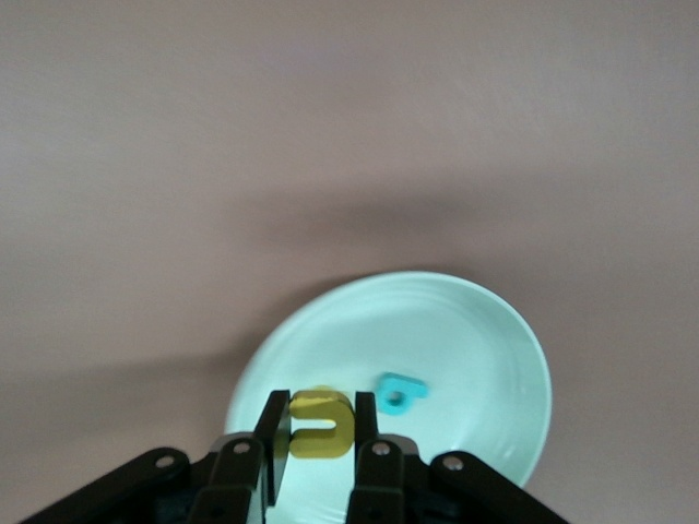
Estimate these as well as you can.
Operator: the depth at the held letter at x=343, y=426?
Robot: 14.9 centimetres
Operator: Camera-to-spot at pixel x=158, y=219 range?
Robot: 22.6 centimetres
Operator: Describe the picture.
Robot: A black gripper holds a yellow S-shaped piece over a pale turquoise plate with a small blue letter-like piece on it, against a plain greyish surface.
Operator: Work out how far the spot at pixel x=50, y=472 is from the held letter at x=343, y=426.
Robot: 20.5 centimetres
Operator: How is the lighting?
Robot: Dim, with soft shadows.
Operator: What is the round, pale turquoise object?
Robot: It is a plate or shallow dish.
